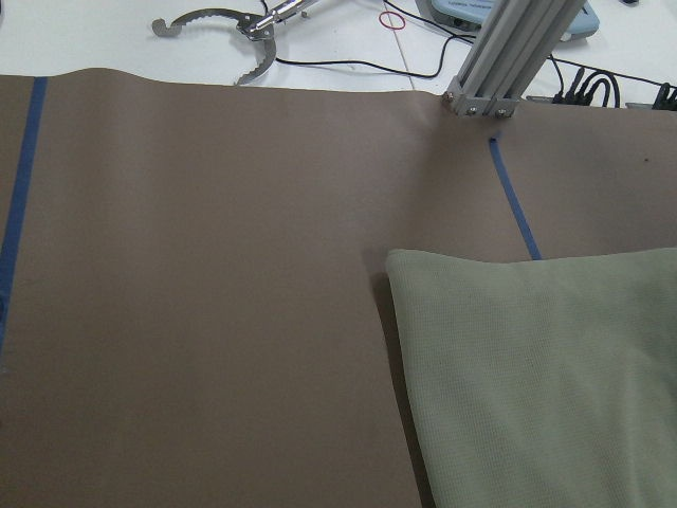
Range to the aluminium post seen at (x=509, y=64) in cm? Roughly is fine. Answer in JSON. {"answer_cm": 44}
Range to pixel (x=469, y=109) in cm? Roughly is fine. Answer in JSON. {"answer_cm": 48}
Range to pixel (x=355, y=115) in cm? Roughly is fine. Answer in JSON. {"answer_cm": 46}
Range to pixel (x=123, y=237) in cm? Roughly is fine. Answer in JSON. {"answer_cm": 35}
